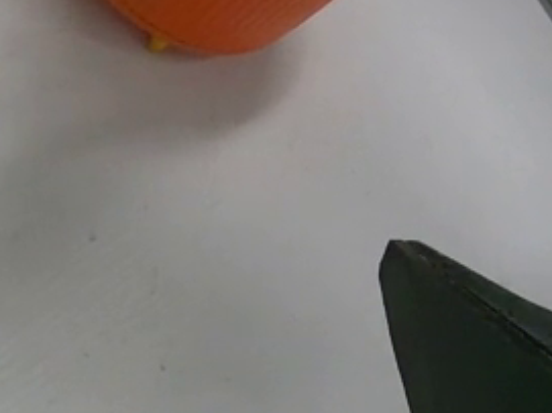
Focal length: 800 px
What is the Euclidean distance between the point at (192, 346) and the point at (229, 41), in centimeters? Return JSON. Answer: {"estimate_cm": 14.4}
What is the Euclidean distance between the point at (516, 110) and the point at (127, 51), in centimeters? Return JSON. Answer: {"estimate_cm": 29.9}
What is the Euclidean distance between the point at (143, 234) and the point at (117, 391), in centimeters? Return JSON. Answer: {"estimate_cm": 7.1}
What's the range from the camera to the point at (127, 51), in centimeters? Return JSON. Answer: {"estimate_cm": 38.7}
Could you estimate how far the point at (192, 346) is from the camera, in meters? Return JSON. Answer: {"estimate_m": 0.357}
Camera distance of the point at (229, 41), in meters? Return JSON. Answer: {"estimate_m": 0.378}
